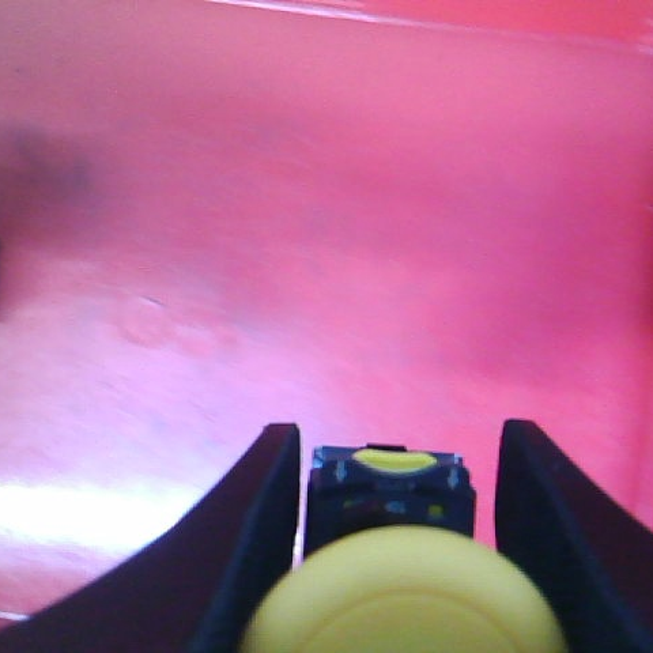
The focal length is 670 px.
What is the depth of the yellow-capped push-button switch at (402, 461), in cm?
9.9
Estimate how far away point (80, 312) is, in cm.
23.6
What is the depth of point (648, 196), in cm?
22.9
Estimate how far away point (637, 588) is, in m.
0.068
